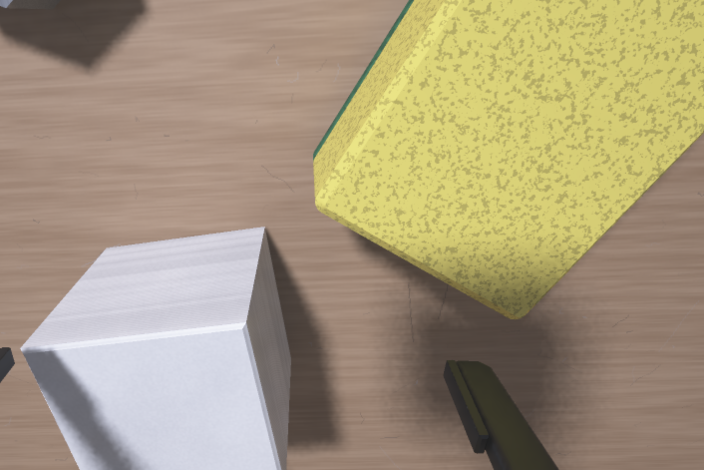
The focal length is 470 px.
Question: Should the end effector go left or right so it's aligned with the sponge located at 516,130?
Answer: Right

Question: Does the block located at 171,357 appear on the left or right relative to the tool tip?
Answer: Left

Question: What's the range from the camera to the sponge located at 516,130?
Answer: About 8.8cm

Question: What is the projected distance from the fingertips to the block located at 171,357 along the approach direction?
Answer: About 0.7cm

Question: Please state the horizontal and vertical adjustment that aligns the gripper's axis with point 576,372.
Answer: 10.9cm to the right, 5.0cm down

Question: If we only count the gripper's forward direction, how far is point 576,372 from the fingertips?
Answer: About 5.2cm

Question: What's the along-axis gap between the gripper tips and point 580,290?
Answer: About 5.3cm

